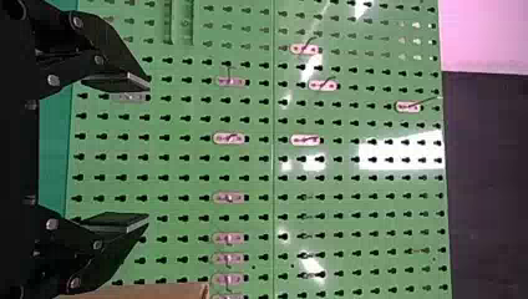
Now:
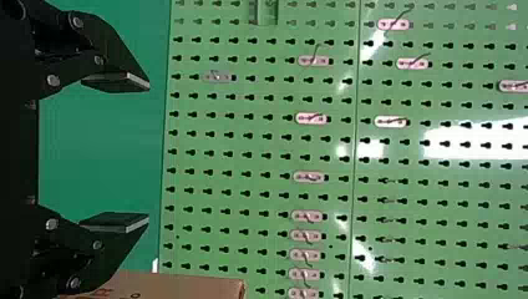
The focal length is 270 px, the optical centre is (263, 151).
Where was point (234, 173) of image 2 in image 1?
[150, 198]
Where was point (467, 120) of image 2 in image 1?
[373, 137]
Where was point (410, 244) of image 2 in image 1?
[329, 258]
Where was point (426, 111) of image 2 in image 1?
[337, 129]
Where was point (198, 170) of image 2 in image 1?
[109, 196]
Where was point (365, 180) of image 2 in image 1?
[284, 197]
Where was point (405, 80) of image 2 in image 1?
[317, 100]
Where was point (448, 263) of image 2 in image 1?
[364, 272]
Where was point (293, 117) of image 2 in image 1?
[211, 138]
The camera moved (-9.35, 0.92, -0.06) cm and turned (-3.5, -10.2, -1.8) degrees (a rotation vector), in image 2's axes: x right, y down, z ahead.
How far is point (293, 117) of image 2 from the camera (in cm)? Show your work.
Match in image 1: (211, 138)
Lens distortion: small
Without the rotation = (211, 138) rotated by (3.5, 10.2, 1.8) degrees = (260, 121)
Disparity in x = 260 − 293 = -33 px
Pixels from centre = 260 − 263 = -3 px
Depth = (focal length × move right − pixels from centre × move ahead) / disparity = (270 × (-9.35) − (-3) × (-0.06)) / (-33) = (-2524.5 − 0.18) / (-33) = -2524.68 / (-33) = 76.5 cm
